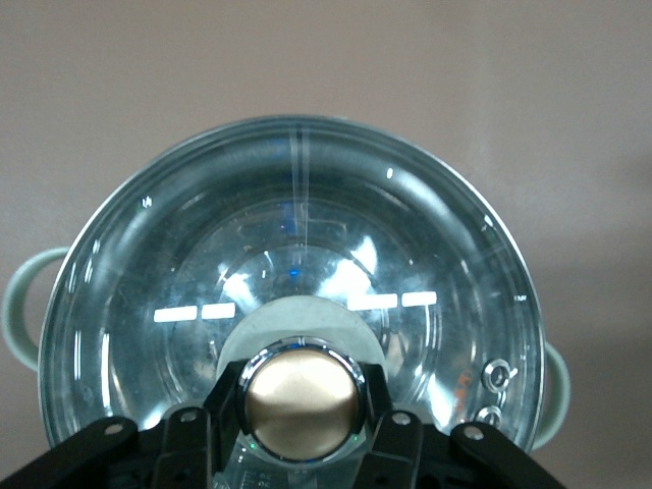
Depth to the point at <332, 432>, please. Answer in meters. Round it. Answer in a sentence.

The distance from the camera to the point at <332, 432> is 0.13 m.

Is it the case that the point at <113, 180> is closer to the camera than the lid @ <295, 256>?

no

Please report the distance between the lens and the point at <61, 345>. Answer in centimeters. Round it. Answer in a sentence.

The point at <61, 345> has a depth from the camera of 19 cm.

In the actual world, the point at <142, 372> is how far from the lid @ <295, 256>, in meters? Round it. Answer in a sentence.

The vector from the point at <142, 372> to the lid @ <295, 256> has a length of 0.10 m.

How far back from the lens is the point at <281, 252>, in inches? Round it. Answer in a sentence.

The point at <281, 252> is at a depth of 8 in.

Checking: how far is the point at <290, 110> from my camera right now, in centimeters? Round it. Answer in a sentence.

The point at <290, 110> has a depth from the camera of 33 cm.

